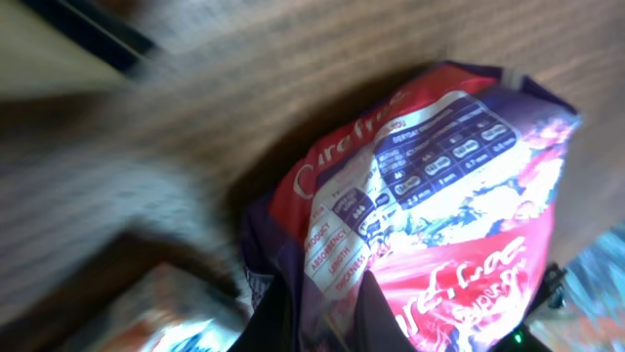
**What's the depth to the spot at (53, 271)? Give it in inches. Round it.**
4 inches.

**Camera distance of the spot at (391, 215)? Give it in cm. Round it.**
It's roughly 8 centimetres from the lens.

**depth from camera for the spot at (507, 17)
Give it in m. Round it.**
Roughly 0.14 metres from the viewpoint.

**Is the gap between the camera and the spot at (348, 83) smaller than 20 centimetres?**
Yes.

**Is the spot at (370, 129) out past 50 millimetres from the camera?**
Yes.

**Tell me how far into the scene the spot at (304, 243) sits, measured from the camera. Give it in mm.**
It's about 87 millimetres away.

